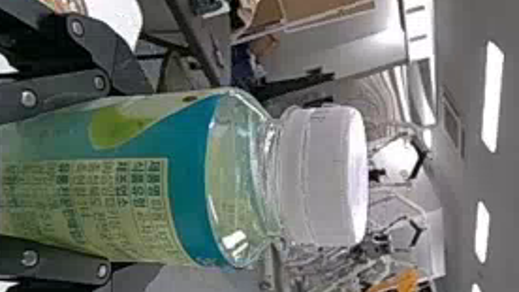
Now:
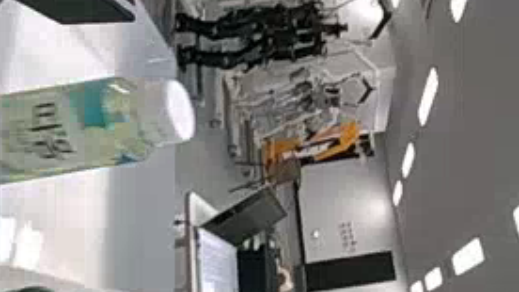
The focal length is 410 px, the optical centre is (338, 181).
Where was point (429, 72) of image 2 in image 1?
[477, 206]
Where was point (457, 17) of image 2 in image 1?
[492, 147]
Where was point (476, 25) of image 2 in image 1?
[514, 150]
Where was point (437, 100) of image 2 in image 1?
[491, 235]
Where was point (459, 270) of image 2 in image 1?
out of view
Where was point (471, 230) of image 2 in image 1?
out of view
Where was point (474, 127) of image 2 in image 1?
out of view
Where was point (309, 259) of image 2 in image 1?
out of view
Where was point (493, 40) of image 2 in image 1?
out of view
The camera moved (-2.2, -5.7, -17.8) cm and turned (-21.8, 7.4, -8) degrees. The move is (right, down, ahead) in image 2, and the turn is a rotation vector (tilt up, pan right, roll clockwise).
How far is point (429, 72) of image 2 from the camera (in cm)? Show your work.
Same point in image 1: (477, 206)
Lens distortion: small
With the camera's turn undone = (477, 206) rotated by (21.8, -7.4, 8) degrees = (430, 64)
Shift in y = 64 - 72 = -8 px, too small to triangulate
Depth by eye ≈ 573.3 cm
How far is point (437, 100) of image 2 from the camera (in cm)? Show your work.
Same point in image 1: (491, 235)
Lens distortion: small
With the camera's turn undone = (491, 235) rotated by (21.8, -7.4, 8) degrees = (437, 95)
Shift in y = 95 - 100 = -5 px, too small to triangulate
Depth by eye ≈ 561.3 cm
